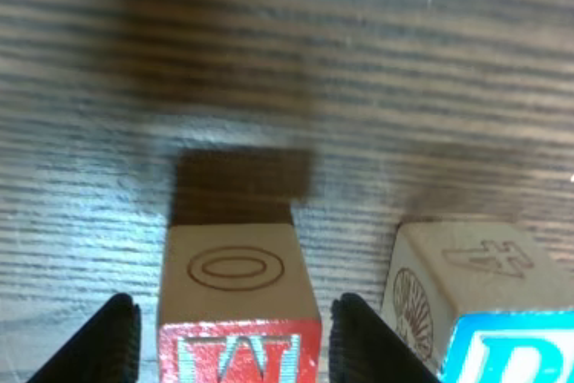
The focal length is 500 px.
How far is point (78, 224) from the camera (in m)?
0.114
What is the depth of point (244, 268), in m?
0.101
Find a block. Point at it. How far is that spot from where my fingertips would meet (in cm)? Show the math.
Where the fingertips would meet: at (223, 323), depth: about 9.5 cm
Block: at (238, 307), depth: about 9.0 cm
Forward = object depth - fingertip depth = 9.0 - 9.5 = -0.5 cm
Right of the fingertips: about 0.3 cm
Down from the fingertips: about -0.5 cm
Distance = sqrt(forward^2 + right^2 + down^2) = sqrt((-0.5)^2 + 0.3^2 + (-0.5)^2) = 0.8 cm
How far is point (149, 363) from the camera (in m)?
0.134
